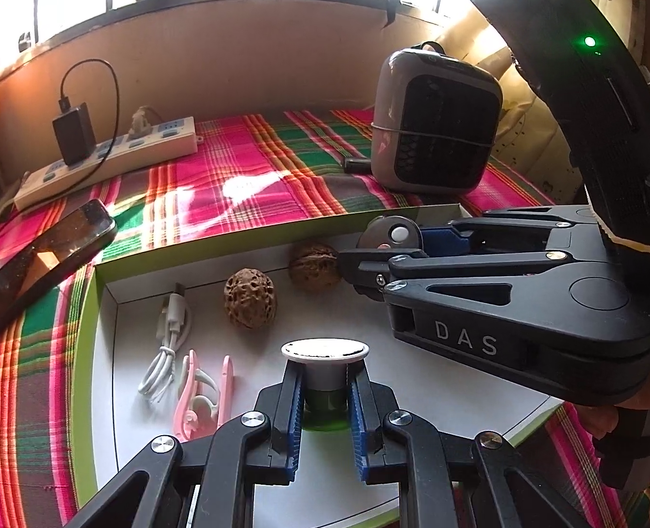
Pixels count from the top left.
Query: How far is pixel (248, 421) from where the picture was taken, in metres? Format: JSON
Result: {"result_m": 0.072}
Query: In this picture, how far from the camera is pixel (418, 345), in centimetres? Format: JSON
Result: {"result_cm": 8.6}
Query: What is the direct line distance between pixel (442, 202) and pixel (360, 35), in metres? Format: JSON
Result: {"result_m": 0.345}
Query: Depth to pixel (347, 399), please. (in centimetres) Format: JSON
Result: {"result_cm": 9.8}
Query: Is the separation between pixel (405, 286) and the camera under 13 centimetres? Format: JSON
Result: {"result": true}
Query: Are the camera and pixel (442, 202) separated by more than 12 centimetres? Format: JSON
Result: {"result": true}
